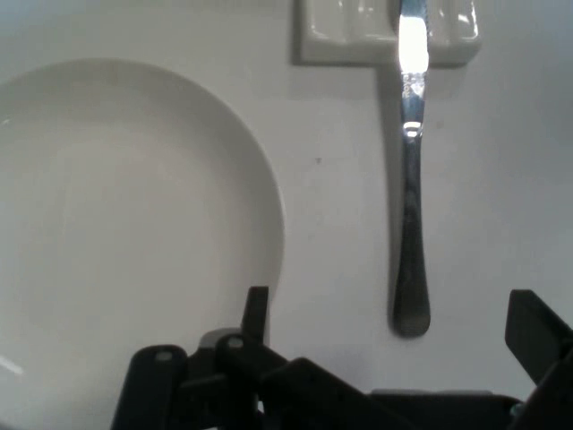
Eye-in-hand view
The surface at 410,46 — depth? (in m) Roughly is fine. approximately 0.31 m
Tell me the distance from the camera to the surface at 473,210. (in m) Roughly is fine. approximately 0.31 m
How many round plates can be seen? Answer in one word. One
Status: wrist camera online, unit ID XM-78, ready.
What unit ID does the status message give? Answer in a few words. Unit ID XM-78
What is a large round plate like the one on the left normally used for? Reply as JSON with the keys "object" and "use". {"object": "plate", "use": "serving and eating food"}
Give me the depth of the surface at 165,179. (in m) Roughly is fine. approximately 0.29 m
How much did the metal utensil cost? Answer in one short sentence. I can't tell its price from the photo.
